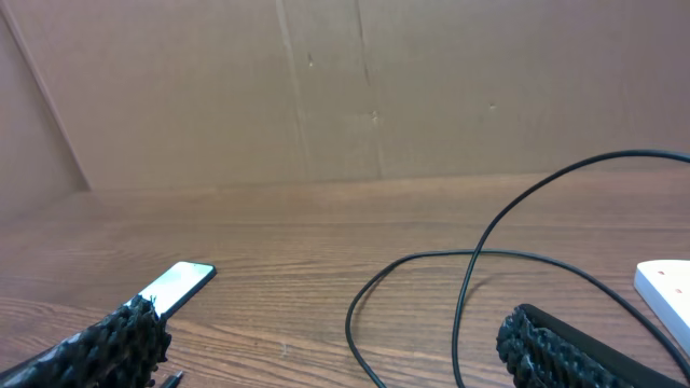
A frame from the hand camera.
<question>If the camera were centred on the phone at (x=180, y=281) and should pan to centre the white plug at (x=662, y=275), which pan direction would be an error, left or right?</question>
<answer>left</answer>
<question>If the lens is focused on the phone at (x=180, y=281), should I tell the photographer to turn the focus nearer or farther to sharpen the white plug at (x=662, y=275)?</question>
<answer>nearer</answer>
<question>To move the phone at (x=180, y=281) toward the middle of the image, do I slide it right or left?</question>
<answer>right</answer>
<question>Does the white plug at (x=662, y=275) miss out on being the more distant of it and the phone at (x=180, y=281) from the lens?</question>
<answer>yes</answer>
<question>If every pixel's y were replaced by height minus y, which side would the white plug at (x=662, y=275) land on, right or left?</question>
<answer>right</answer>
